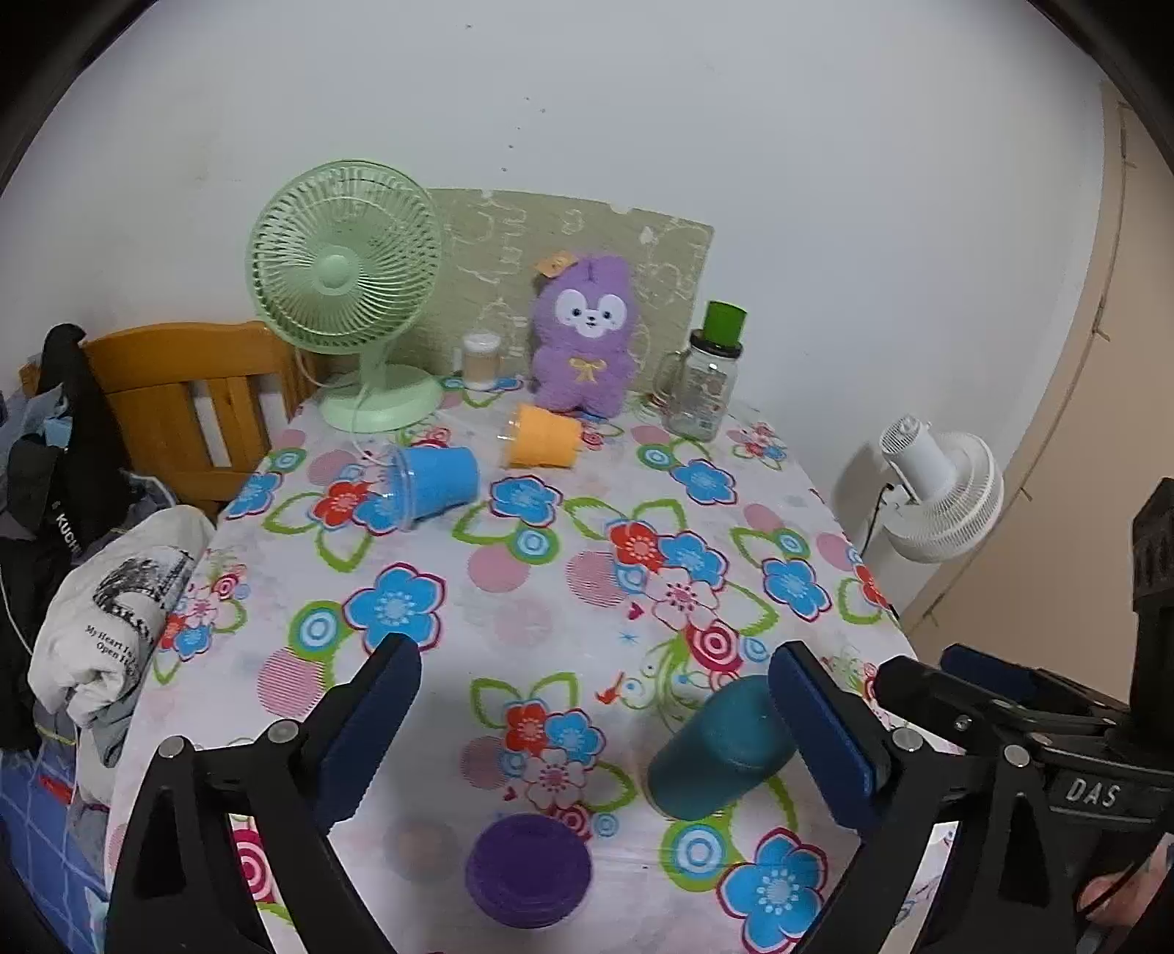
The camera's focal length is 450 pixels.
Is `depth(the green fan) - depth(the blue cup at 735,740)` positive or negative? positive
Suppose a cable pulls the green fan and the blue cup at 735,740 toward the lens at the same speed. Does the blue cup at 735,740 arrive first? yes
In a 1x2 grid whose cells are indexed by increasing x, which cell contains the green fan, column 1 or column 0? column 0
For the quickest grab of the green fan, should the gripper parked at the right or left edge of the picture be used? left
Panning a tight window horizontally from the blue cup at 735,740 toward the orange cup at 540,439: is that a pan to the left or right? left
